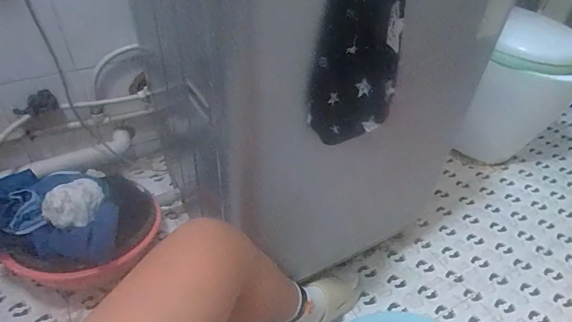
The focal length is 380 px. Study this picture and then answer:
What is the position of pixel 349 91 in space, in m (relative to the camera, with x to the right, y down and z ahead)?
(0.083, -0.091, 0.491)

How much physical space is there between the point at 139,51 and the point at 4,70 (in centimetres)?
34.1

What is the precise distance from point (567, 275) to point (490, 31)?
2.464 ft

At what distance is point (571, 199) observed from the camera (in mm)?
1205

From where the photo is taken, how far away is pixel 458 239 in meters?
1.077

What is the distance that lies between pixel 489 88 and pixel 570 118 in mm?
600

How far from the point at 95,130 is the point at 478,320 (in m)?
1.177

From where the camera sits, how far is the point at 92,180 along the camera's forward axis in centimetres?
88.4

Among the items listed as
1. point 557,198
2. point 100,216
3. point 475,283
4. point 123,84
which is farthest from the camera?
point 557,198

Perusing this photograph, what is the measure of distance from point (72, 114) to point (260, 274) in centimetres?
86.3

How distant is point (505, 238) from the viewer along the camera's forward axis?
1081 mm

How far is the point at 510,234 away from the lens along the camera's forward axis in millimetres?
1093

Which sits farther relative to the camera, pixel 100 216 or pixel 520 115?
pixel 520 115

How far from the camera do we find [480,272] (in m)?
0.999

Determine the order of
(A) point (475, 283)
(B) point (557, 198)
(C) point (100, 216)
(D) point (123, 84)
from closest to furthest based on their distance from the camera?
(C) point (100, 216) → (A) point (475, 283) → (D) point (123, 84) → (B) point (557, 198)

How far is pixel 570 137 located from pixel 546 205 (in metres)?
0.441

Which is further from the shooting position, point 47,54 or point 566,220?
point 566,220

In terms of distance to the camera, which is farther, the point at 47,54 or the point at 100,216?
the point at 47,54

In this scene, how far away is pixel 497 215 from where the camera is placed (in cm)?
114.9

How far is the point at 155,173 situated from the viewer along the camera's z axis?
1.258 meters

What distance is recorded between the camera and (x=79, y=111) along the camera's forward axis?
3.630 feet

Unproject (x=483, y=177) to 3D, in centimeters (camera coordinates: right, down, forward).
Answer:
(66.0, 5.5, 126.5)

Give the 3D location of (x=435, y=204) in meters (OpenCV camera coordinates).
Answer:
(0.463, 0.135, 1.173)
